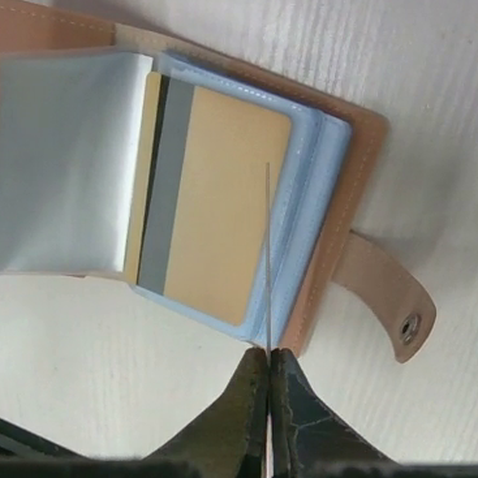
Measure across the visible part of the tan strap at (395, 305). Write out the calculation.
Physical size: about 4.6 cm
Edges: (346, 242), (423, 340)
Apparent size = sqrt((423 - 346)^2 + (340 - 242)^2) = 125 px
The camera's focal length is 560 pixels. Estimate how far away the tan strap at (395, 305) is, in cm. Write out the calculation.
Depth = focal length * physical size / apparent size = 560 * 4.6 / 125 = 20.6 cm
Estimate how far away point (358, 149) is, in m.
0.185
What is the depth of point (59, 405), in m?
0.314
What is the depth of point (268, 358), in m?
0.132
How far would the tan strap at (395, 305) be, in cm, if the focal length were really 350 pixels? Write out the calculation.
Depth = focal length * physical size / apparent size = 350 * 4.6 / 125 = 12.9 cm
